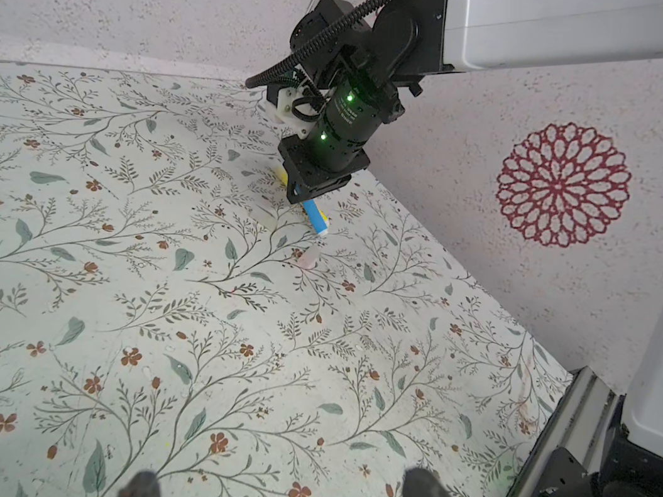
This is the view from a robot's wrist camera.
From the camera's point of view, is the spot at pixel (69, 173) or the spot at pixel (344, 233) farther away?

the spot at pixel (344, 233)

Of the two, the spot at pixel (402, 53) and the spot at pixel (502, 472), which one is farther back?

the spot at pixel (502, 472)

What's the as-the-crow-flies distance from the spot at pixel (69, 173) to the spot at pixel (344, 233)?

35.2 cm

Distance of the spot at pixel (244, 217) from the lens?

52.2 cm

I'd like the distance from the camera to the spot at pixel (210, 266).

44.0 cm

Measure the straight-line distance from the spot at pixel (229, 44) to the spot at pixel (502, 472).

74.8 cm

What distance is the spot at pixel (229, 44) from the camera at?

77.1 cm

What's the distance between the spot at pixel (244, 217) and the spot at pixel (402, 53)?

26.1 cm

